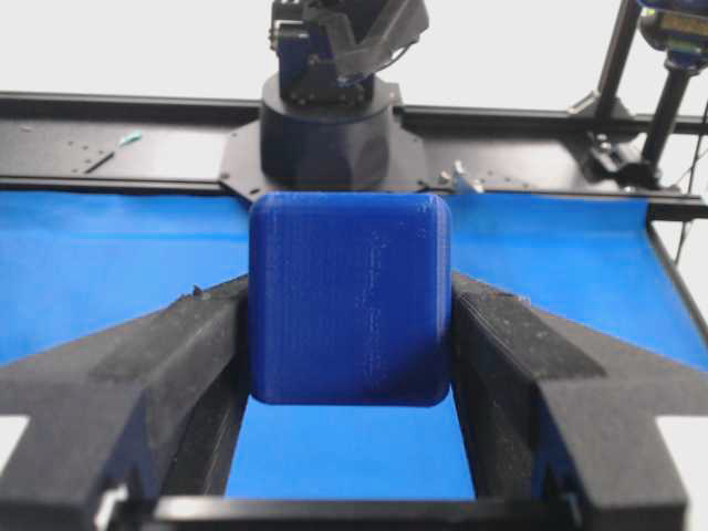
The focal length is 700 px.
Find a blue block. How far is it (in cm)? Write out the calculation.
Position in the image: (347, 299)
Edges: (347, 404), (350, 194)
Apparent span = √((350 − 347)² + (404 − 194)²) = 210 px
Actual span ≈ 4.0 cm
Distance from the camera = focal length × actual span / apparent span = 700 × 4.0 / 210 = 13.3 cm
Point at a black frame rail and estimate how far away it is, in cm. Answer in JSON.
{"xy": [110, 106], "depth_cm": 78.0}
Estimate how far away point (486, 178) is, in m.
0.72
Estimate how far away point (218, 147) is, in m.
0.74
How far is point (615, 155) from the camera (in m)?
0.75
